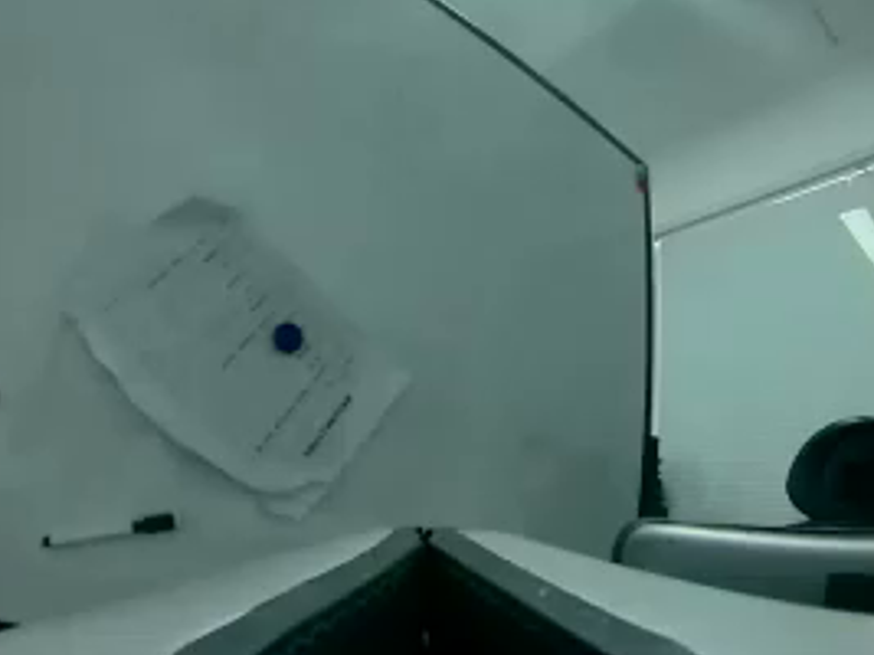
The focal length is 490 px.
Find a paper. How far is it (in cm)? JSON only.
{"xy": [181, 299], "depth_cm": 45.9}
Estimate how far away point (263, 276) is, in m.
0.512
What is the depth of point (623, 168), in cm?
101.0
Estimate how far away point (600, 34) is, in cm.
221.8
